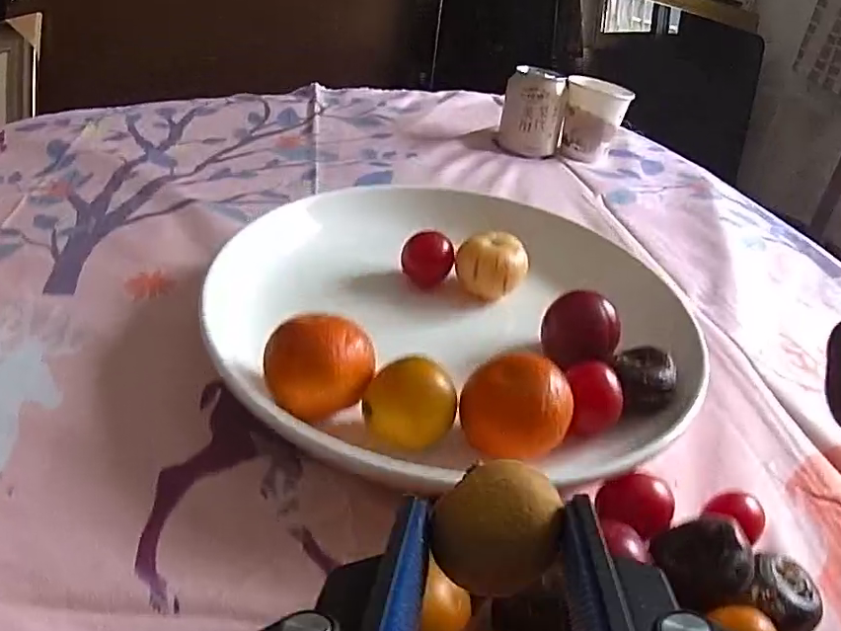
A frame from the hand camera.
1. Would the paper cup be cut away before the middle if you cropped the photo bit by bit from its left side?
no
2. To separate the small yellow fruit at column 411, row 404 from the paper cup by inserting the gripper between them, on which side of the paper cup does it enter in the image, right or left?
left
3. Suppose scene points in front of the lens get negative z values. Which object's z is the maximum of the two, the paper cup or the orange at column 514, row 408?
the orange
